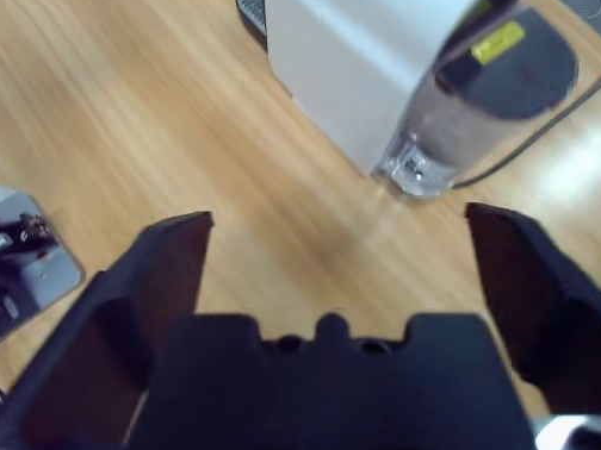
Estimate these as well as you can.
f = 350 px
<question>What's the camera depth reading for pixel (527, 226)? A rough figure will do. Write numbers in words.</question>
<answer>Three inches</answer>
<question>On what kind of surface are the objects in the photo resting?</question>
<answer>The objects are resting on a light brown surface with a wood-grain appearance.</answer>
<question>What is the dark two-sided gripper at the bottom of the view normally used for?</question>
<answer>It is normally used for grasping and holding objects.</answer>
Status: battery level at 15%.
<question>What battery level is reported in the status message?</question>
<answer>15%</answer>
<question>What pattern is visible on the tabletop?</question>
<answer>Streaky wood grain</answer>
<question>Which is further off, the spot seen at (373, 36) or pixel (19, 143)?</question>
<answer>Pixel (19, 143)</answer>
